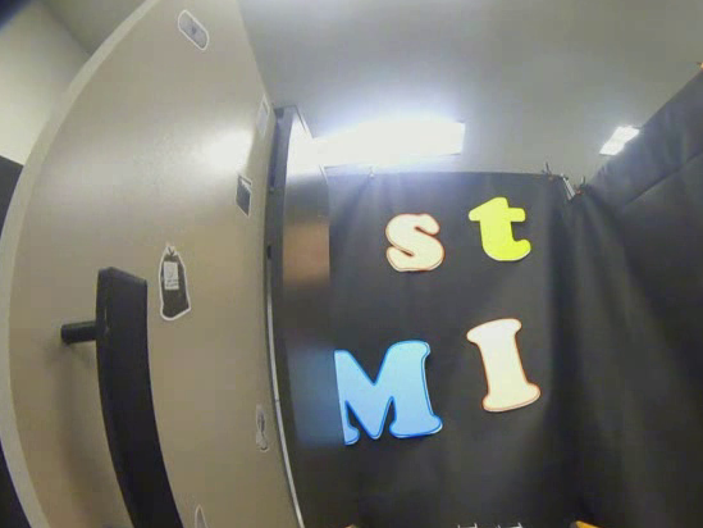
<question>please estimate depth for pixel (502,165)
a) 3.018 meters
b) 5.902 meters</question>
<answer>a</answer>
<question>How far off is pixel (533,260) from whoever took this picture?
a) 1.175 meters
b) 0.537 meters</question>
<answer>a</answer>
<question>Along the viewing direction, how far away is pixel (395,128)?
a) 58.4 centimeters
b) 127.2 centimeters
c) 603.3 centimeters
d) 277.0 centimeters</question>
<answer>d</answer>
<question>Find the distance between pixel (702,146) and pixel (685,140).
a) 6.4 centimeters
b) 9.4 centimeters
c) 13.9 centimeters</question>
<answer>a</answer>
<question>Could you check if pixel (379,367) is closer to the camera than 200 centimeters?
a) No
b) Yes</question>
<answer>b</answer>
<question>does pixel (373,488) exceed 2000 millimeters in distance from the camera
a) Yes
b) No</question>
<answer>b</answer>
